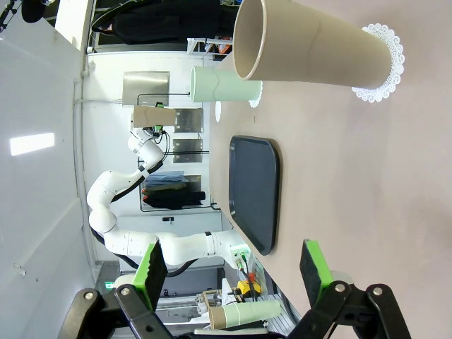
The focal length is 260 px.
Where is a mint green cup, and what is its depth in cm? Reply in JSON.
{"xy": [222, 83], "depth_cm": 54.9}
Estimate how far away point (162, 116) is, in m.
0.931
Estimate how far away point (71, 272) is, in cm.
310.9
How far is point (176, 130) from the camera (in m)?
4.218
